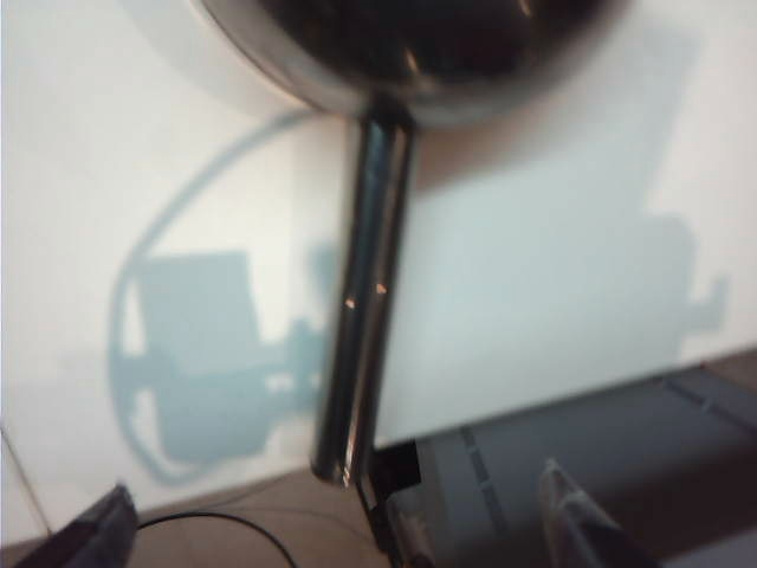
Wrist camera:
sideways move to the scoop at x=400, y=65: right 1.1 cm
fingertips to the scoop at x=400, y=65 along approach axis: 5.6 cm
